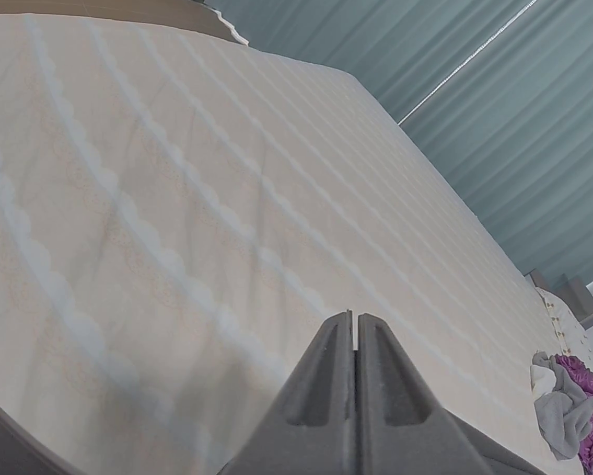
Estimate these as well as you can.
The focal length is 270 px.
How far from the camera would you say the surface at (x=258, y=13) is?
Approximately 137.6 cm.
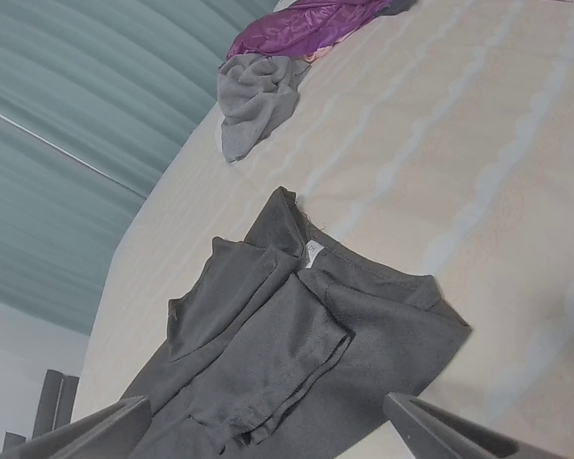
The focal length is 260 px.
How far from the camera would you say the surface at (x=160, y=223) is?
Approximately 69.4 cm.
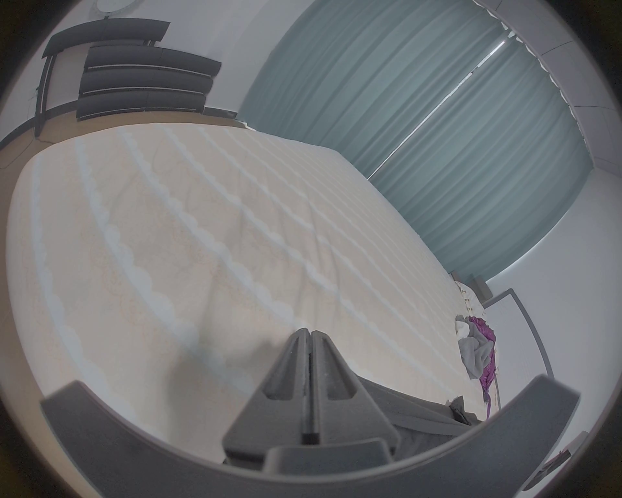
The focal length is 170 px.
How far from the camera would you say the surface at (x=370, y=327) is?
Approximately 23.1 cm.
